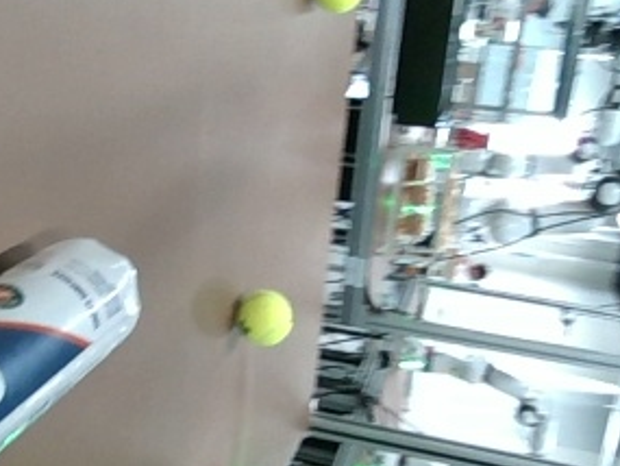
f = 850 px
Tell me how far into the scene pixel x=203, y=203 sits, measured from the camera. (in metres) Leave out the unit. 0.835
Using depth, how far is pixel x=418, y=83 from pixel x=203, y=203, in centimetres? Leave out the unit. 144.4
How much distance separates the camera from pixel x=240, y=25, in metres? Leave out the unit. 0.872
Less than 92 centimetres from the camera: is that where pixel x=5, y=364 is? Yep
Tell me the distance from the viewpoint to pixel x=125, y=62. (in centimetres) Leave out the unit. 61.6
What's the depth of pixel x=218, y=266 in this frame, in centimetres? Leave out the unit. 92.5
